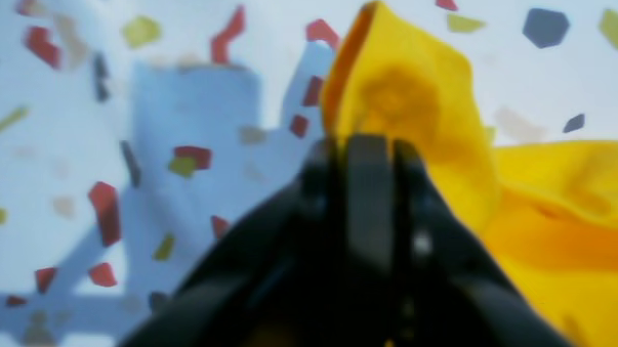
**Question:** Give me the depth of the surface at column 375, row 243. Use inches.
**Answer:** 3.6 inches

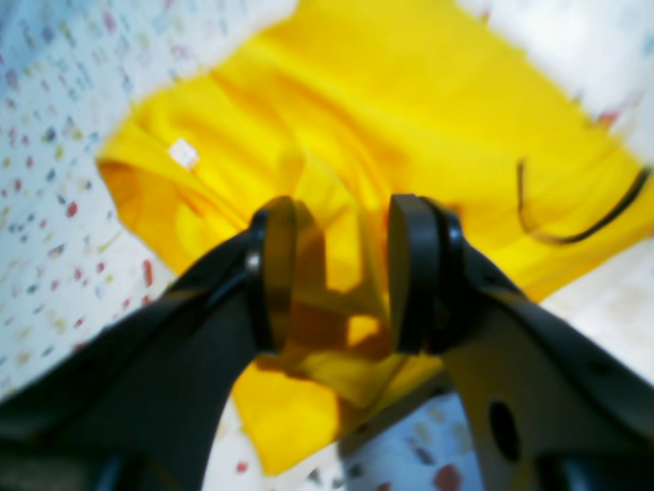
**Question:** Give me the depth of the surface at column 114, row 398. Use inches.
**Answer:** 2.2 inches

